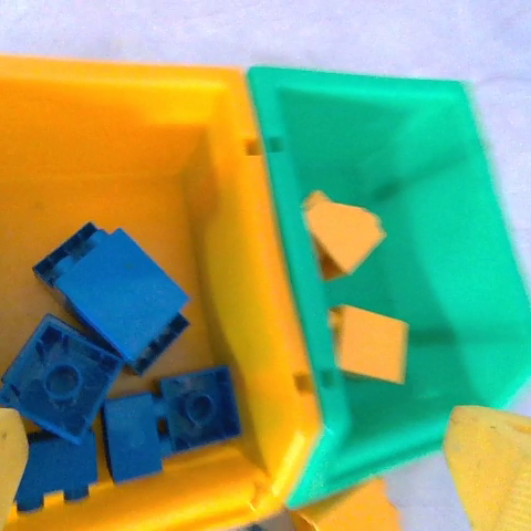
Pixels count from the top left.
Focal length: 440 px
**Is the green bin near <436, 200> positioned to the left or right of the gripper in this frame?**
Right

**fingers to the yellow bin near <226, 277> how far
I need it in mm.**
103 millimetres

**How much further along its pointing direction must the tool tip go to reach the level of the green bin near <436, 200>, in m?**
0.154 metres

